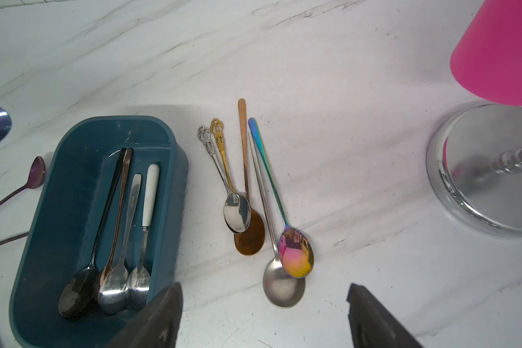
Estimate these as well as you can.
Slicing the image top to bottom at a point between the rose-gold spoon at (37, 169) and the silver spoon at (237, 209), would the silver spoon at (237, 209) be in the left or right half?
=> right
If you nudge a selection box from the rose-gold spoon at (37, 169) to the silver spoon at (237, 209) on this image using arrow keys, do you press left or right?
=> right
